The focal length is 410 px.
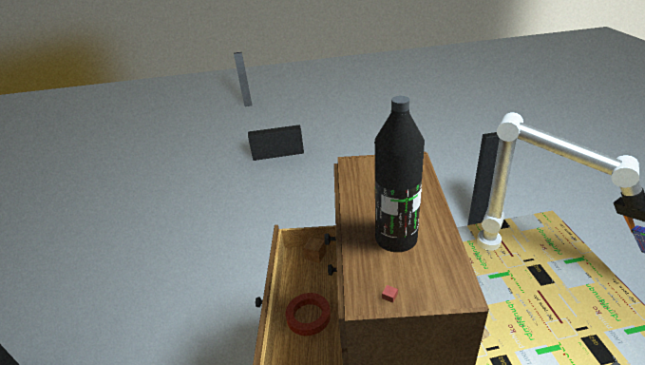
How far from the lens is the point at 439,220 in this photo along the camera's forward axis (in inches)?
34.60

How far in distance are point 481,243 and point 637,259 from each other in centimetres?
134.8

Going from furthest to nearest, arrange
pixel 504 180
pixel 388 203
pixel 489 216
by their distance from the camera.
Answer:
pixel 489 216
pixel 504 180
pixel 388 203

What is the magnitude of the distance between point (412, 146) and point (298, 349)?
605mm

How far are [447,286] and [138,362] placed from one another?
1.765 m

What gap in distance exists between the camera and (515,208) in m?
2.599

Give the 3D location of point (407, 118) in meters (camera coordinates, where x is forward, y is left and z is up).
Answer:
(0.673, -0.143, 0.107)

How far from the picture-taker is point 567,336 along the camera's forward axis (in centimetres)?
118.5

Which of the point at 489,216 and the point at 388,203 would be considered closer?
the point at 388,203

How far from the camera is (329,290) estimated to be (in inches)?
44.82

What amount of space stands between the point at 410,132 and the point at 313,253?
2.078ft

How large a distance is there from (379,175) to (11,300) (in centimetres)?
251.7

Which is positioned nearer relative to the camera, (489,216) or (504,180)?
(504,180)

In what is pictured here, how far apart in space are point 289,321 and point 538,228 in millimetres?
1090

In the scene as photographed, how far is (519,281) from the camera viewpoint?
1.366 metres

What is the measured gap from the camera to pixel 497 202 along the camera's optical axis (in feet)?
4.543

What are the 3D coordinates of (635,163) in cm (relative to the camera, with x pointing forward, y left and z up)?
(109.6, -88.1, 5.2)

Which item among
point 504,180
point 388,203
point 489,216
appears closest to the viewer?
point 388,203

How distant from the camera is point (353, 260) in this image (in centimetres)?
80.4

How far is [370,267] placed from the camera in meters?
0.786

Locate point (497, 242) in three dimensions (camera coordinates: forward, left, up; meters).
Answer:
(1.477, -0.650, -0.224)

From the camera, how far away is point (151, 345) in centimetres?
202.7
